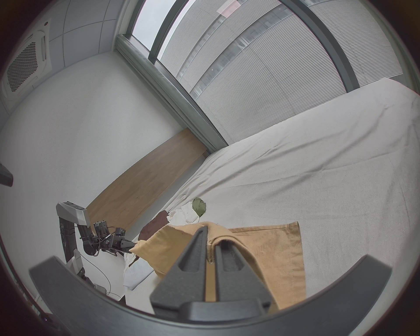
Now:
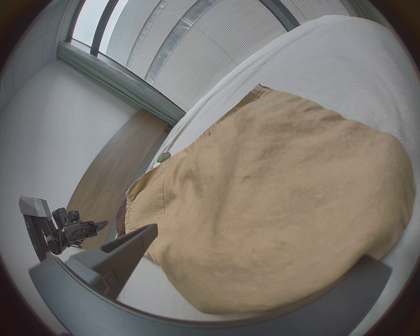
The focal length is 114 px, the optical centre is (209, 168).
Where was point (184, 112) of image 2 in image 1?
[224, 143]
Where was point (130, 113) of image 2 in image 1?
[175, 129]
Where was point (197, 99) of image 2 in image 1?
[241, 136]
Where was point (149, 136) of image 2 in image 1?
[187, 157]
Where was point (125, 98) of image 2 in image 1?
[173, 113]
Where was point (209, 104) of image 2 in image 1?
[253, 173]
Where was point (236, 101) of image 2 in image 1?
[275, 214]
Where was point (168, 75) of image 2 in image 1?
[219, 105]
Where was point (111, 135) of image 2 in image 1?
[153, 146]
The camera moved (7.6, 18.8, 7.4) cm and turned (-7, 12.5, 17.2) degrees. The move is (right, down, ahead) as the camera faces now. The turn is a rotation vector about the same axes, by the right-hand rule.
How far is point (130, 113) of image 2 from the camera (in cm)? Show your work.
In image 1: (175, 129)
Lens distortion: too large to triangulate
Estimated depth ≈ 110.5 cm
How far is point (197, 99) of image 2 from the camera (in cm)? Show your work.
In image 1: (241, 136)
Lens distortion: too large to triangulate
Estimated depth ≈ 109.4 cm
